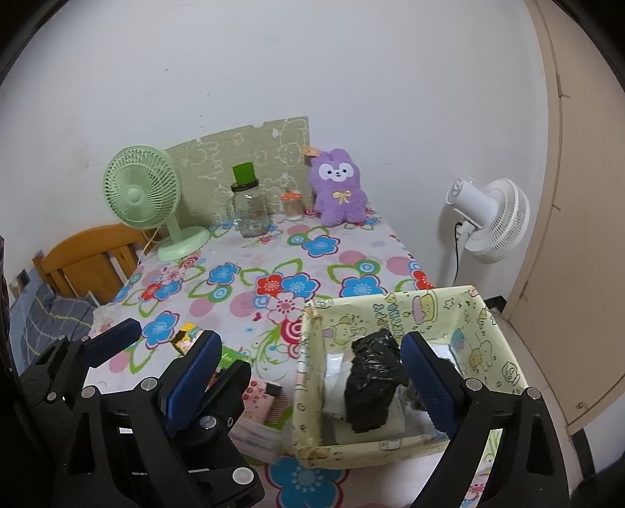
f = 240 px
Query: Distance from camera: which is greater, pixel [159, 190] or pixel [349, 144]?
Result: pixel [349, 144]
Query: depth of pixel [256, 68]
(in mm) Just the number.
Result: 470
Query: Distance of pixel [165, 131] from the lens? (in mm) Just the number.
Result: 533
